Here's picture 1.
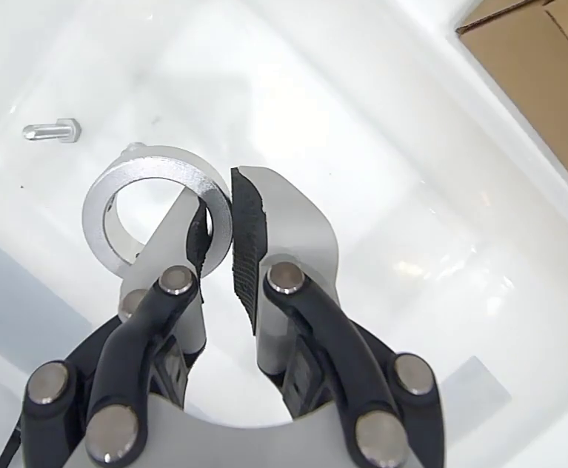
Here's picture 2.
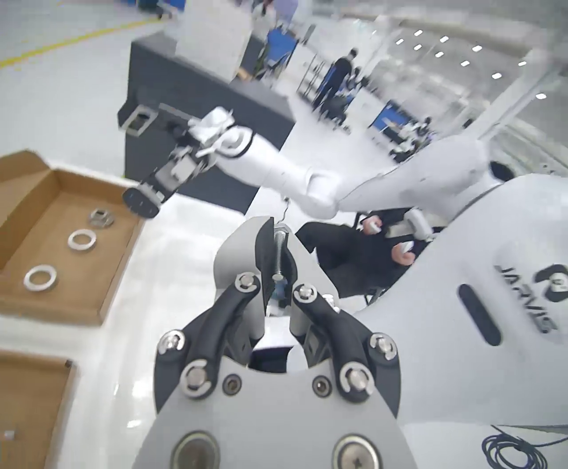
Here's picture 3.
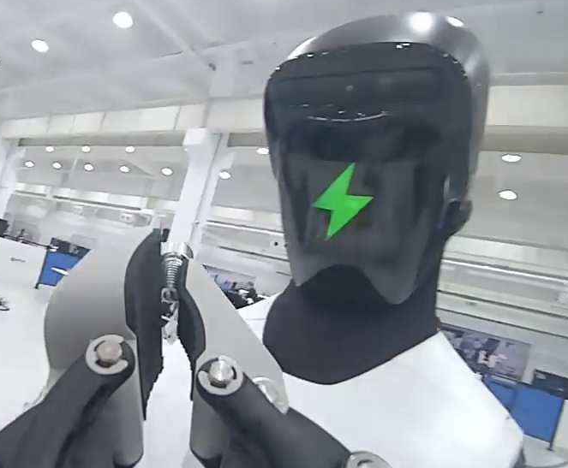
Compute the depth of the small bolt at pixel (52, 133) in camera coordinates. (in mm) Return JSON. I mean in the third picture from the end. {"result_mm": 169}
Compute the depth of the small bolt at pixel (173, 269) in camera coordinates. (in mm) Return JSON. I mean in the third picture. {"result_mm": 119}
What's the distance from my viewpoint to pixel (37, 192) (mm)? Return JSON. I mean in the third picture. {"result_mm": 6562}
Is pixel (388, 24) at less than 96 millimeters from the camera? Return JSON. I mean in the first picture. {"result": false}
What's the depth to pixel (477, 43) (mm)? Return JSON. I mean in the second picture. {"result_mm": 4088}
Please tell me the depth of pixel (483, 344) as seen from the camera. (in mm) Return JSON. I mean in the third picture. {"result_mm": 6732}
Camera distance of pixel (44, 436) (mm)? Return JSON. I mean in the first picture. {"result_mm": 62}
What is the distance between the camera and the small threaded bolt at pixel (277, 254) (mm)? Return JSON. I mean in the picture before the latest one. {"result_mm": 127}
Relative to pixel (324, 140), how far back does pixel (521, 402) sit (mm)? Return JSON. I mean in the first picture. {"result_mm": 76}
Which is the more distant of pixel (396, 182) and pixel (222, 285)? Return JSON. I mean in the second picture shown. {"result": "pixel (396, 182)"}
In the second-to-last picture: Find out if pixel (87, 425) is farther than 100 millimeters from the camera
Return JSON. {"result": true}
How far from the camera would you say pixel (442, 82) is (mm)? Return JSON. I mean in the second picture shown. {"result_mm": 4883}
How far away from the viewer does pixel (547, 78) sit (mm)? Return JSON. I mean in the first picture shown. {"result_mm": 163}
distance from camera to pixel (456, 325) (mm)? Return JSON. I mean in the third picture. {"result_mm": 6928}
